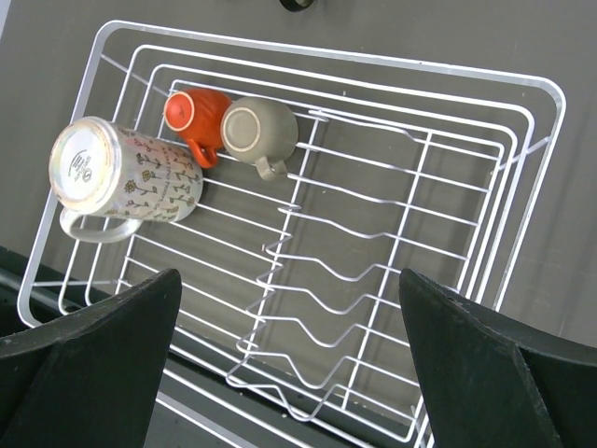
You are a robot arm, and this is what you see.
Q: Based on the image, should the gripper go left or right to retreat from the red-orange cup at [193, 111]?
A: right
Q: From the camera's view, does the gripper sit left or right of the cream mug at [110, 172]?
A: right
Q: Toward the red-orange cup at [193, 111]: must the handle at [69, 217] shift left or right in the frame?
A: right
